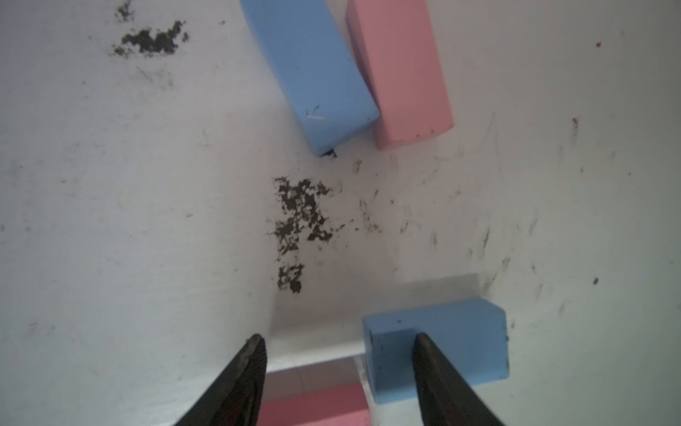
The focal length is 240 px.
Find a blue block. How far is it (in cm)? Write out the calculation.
Pixel: (294, 28)
Endpoints: (277, 79), (345, 44)
Span in the image = √((345 − 277)² + (79 − 44)²) = 76 px
Physical span ≈ 2.9 cm
Distance = focal length × physical span ÷ span in the image = 240 × 2.9 ÷ 76 = 9.2 cm
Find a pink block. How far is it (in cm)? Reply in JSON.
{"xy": [388, 25], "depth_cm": 9.5}
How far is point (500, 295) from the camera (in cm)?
11.9
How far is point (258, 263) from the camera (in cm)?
10.4
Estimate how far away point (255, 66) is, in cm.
10.2
